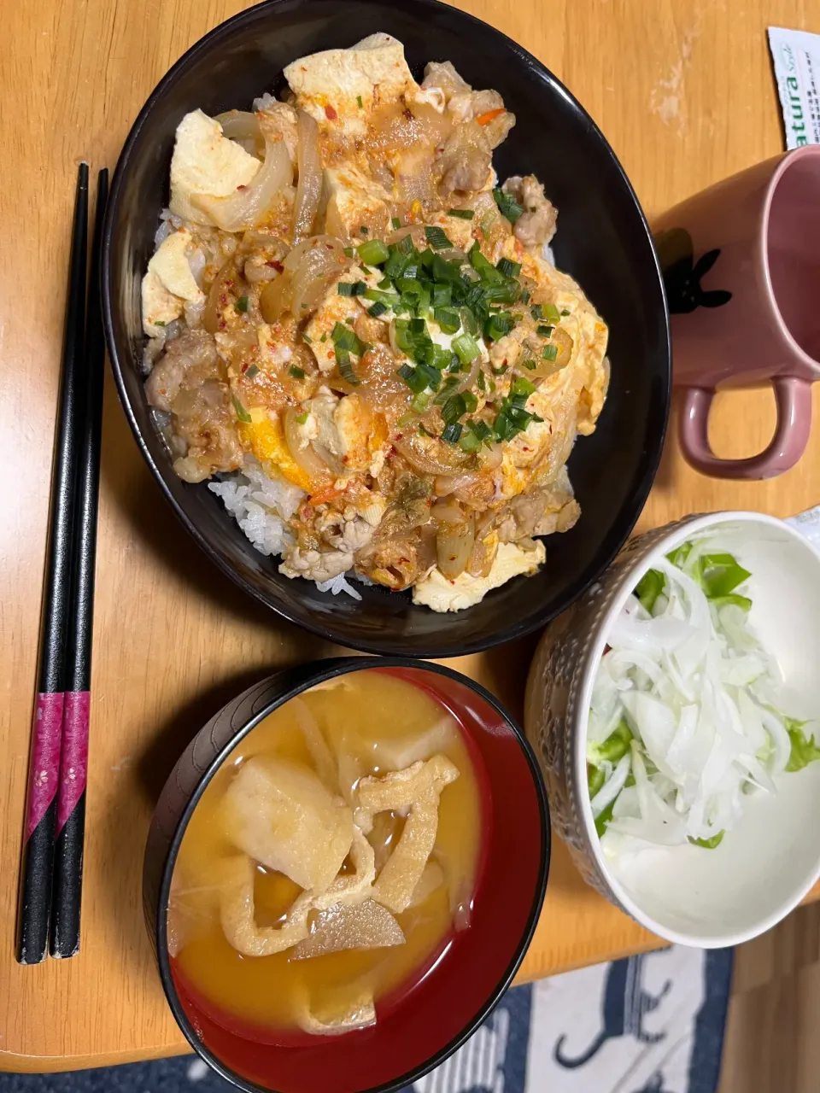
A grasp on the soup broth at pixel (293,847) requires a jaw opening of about 10 centimetres.
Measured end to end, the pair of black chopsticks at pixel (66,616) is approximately 21 centimetres.
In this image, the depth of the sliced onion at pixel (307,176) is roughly 32 centimetres.
